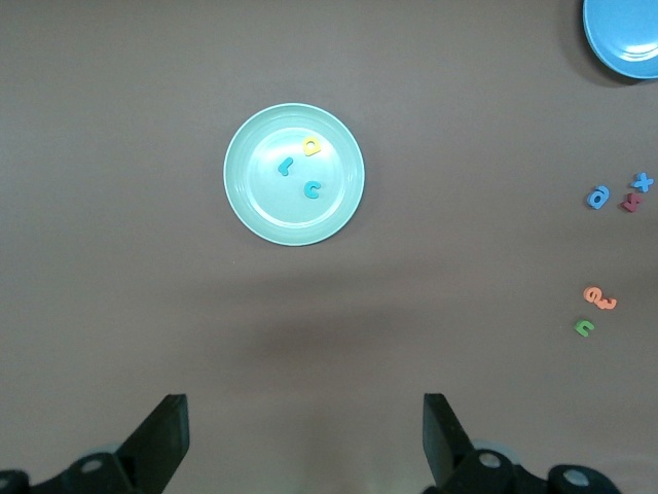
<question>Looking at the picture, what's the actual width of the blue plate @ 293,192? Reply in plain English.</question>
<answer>Looks like 0.197 m.</answer>
